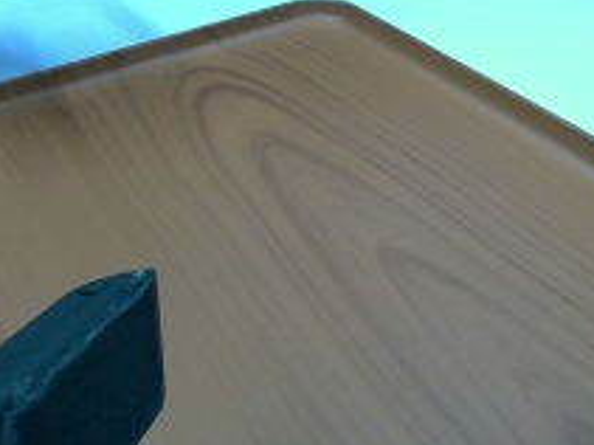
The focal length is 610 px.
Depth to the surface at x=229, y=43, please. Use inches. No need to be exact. 16
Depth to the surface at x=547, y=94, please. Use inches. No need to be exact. 13
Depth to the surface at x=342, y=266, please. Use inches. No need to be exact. 10
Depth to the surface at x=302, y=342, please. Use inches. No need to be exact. 9
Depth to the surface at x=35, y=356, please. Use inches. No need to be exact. 3
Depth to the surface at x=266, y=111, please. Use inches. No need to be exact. 14
